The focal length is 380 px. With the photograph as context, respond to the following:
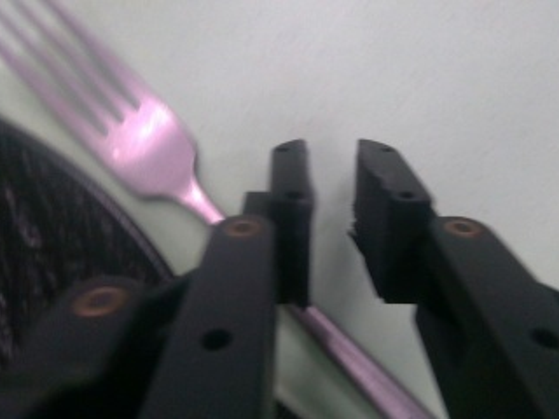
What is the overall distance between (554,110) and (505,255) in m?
0.094

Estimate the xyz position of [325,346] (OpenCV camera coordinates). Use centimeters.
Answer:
(1.4, 4.1, 11.2)

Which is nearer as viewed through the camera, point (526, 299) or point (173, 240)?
point (526, 299)

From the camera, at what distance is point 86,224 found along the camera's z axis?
0.093 metres

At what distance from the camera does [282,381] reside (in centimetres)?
11.2

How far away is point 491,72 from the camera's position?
0.410 ft

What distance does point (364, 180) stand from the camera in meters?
0.094

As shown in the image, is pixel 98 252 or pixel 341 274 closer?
pixel 98 252

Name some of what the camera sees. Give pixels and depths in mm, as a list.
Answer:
- fork [133,131]: 111 mm

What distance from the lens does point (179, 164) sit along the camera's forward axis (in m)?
0.112

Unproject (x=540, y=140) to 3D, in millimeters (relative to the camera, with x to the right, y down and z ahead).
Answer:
(91, -24, 125)

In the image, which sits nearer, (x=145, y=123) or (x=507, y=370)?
(x=507, y=370)

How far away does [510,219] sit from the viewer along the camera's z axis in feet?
0.402

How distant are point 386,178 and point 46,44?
0.331ft

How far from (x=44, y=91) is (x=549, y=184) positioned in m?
0.161

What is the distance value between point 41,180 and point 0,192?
1.0cm

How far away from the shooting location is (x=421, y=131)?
0.399 ft

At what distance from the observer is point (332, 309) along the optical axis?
11.4 cm
